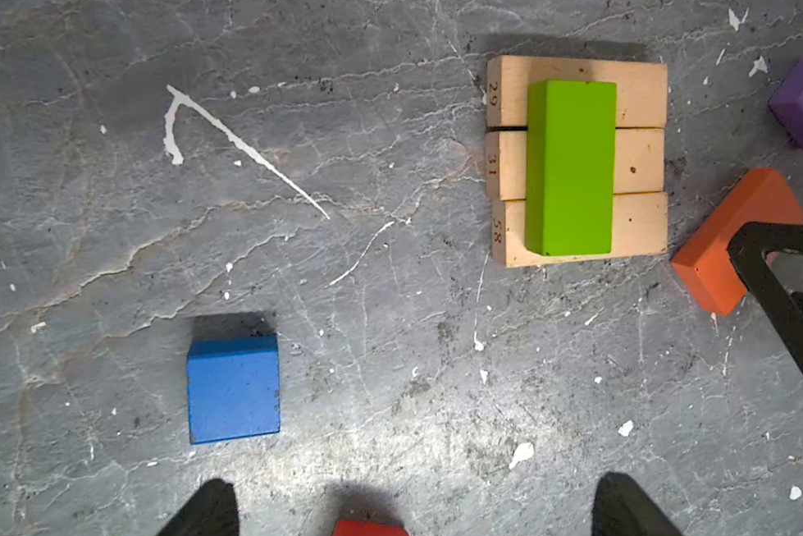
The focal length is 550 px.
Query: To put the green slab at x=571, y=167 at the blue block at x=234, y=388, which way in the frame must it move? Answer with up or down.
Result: down
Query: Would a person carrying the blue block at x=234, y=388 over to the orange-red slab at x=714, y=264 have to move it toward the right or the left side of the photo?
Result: right
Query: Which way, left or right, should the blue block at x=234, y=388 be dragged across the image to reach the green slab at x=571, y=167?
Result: right
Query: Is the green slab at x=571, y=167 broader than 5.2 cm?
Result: no
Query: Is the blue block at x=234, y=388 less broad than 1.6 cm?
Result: no
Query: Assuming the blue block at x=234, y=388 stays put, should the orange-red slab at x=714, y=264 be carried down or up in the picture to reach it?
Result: down
